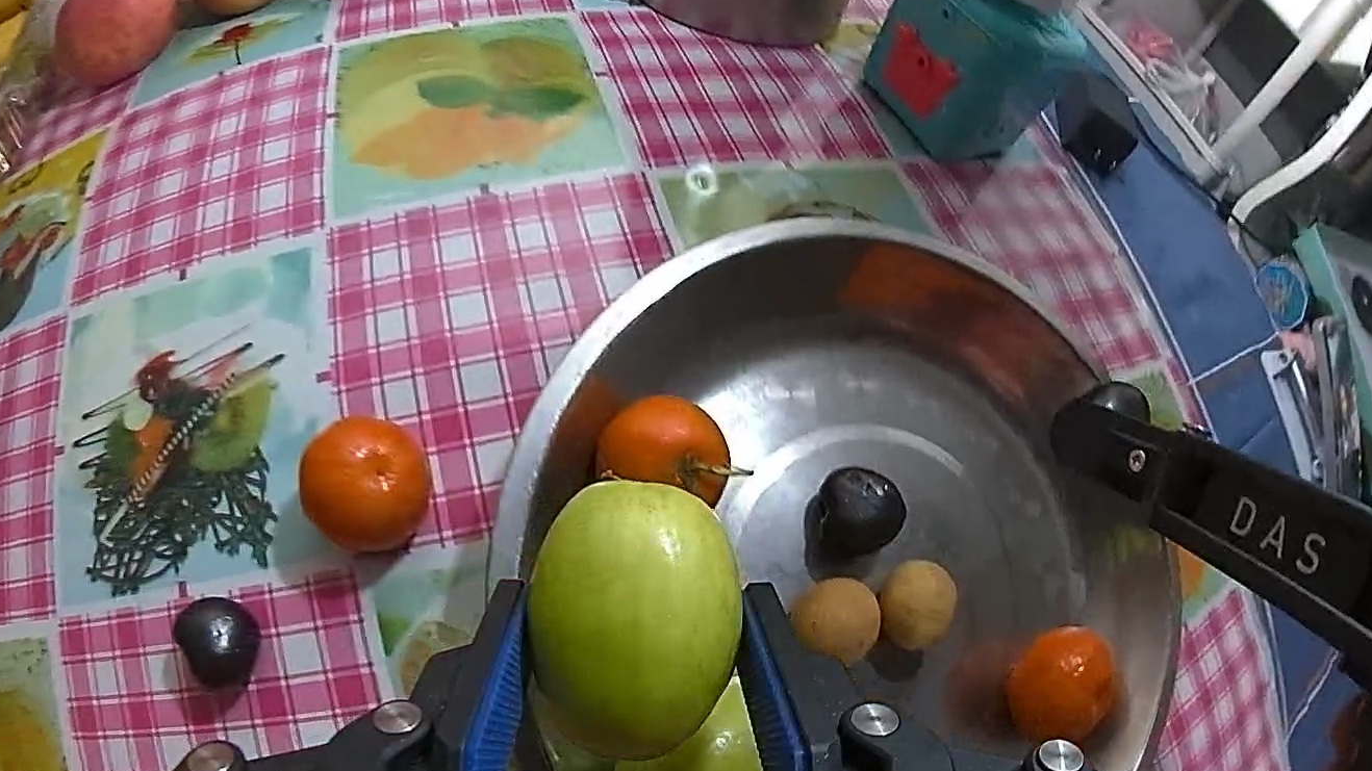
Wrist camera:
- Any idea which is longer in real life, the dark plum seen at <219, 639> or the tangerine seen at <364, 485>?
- the tangerine
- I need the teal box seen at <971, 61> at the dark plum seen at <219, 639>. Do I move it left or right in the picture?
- left
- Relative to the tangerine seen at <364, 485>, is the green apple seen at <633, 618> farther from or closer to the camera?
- closer
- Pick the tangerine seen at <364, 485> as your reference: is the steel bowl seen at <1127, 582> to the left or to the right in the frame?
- right
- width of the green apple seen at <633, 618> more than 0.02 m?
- yes
